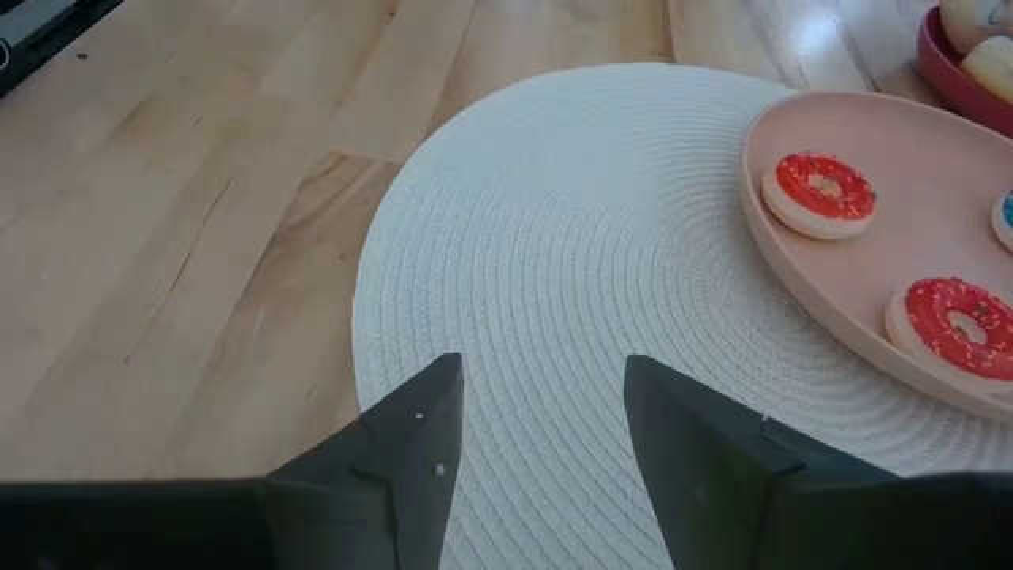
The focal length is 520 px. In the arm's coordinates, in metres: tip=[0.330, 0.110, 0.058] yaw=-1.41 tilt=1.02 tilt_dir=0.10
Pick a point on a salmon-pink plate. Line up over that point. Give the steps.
Salmon-pink plate: pixel (934, 160)
Spot straight below the gripper: (512, 479)
Gap right in the image ~ 0.231 m
Gap up in the image ~ 0.176 m
Image right, in the arm's axes = (cos(yaw), sin(yaw)) = (cos(-1.41), sin(-1.41)) = (0.160, -0.987)
Image up, in the arm's axes = (-sin(yaw), cos(yaw)) = (0.987, 0.160)
Move = gap right * image right + gap up * image up = 0.231 * (0.160, -0.987) + 0.176 * (0.987, 0.160) = (0.211, -0.200) m
Target = tip + move = (0.330, 0.110) + (0.211, -0.200) = (0.541, -0.090) m
Length of the move = sqrt(0.211**2 + (-0.200)**2) = 0.291 m
Lined up to begin with (within 0.02 m)? 0.291 >= 0.02, so no
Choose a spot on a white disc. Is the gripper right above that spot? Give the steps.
White disc: pixel (561, 255)
Spot straight below the gripper: (512, 479)
Gap right in the image ~ 0.020 m
Gap up in the image ~ 0.093 m
Image right, in the arm's axes = (cos(yaw), sin(yaw)) = (cos(-1.41), sin(-1.41)) = (0.160, -0.987)
Image up, in the arm's axes = (-sin(yaw), cos(yaw)) = (0.987, 0.160)
Move = gap right * image right + gap up * image up = 0.020 * (0.160, -0.987) + 0.093 * (0.987, 0.160) = (0.095, -0.005) m
Target = tip + move = (0.330, 0.110) + (0.095, -0.005) = (0.425, 0.105) m
Length of the move = sqrt(0.095**2 + (-0.005)**2) = 0.095 m
Lined up (within 0.02 m)? 0.095 >= 0.02, so no
